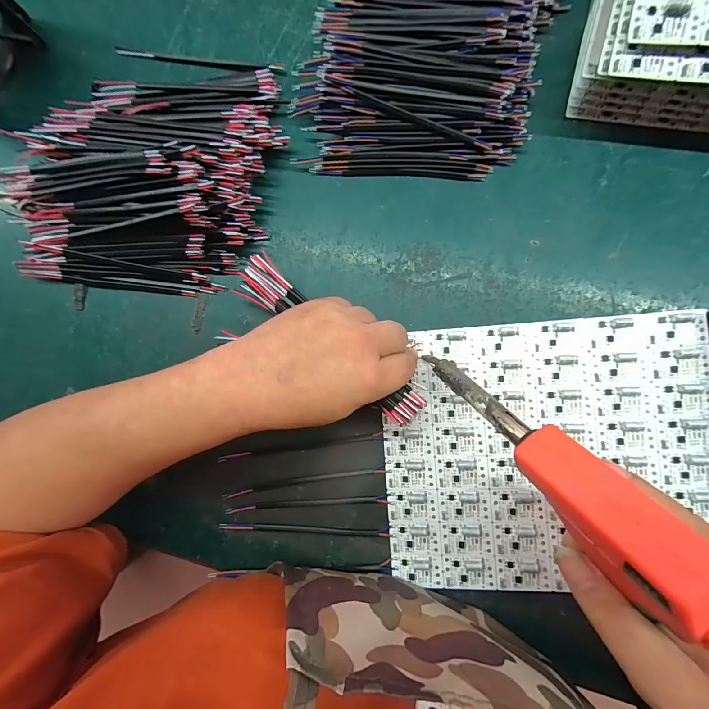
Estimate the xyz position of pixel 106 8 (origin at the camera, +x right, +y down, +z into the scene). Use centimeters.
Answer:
(-25.1, -35.0, 34.4)

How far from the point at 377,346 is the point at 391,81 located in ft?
0.718

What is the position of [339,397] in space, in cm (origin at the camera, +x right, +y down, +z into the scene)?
(-0.9, 2.5, 20.3)

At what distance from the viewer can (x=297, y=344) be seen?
0.203 meters

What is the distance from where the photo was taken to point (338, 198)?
29.8 cm

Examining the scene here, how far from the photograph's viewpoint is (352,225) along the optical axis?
29.6cm

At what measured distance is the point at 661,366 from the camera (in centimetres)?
25.2

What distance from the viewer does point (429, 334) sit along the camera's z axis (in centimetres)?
28.0

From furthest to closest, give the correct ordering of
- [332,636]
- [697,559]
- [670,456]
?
[670,456] → [332,636] → [697,559]

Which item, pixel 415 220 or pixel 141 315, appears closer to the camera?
pixel 415 220

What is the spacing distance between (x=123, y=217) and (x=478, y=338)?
1.012 ft

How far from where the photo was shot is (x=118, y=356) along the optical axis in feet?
1.053

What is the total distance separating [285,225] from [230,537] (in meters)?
0.281

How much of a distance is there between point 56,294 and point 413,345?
0.348 metres

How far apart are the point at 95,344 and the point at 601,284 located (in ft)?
1.458

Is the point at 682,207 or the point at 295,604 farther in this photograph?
the point at 682,207

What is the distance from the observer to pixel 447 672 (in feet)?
0.537

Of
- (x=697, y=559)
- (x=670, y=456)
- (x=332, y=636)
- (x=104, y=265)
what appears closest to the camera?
(x=697, y=559)

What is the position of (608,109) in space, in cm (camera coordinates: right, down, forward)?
(19.7, -19.0, 26.4)

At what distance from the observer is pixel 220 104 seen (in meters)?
0.296

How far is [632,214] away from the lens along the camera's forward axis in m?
0.261

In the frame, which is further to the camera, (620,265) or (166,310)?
(166,310)

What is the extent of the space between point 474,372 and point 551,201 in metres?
0.150
